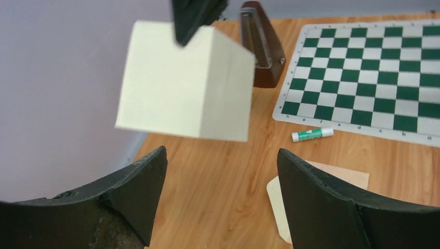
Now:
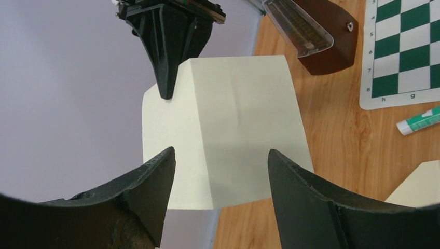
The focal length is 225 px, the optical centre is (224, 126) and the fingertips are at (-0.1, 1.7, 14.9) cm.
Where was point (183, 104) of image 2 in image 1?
[193, 58]
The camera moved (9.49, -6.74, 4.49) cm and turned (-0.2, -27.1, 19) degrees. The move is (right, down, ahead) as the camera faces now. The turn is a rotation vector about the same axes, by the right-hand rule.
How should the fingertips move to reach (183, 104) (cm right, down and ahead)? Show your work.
Same point in image 1: (193, 58)
Lens distortion: small
Corrected for the turn = (193, 58) rotated by (0.2, 27.1, -19) degrees = (278, 52)
Parallax in x = 278 - 183 = 95 px
Pixels from centre = 278 - 224 = 54 px
Depth = (focal length * move right - pixels from centre * move ahead) / parallax = (225 * 9.49 - 54 * 4.49) / 95 = (2135.25 - 242.46) / 95 = 1892.79 / 95 = 19.9 cm
Right of the camera = (x - centre x) * depth / focal length = (183 - 224) * 19.9 / 225 = -3.6 cm
Down from the camera = (y - centre y) * depth / focal length = (104 - 126) * 19.9 / 225 = -1.9 cm
From the fingertips = (right, down, depth) - fingertips = (-3.6, -1.9, 19.9) - (-0.1, 1.7, 14.9) = (-3.5, -3.6, 5.0) cm
If I closed now, would that point be between the fingertips? no
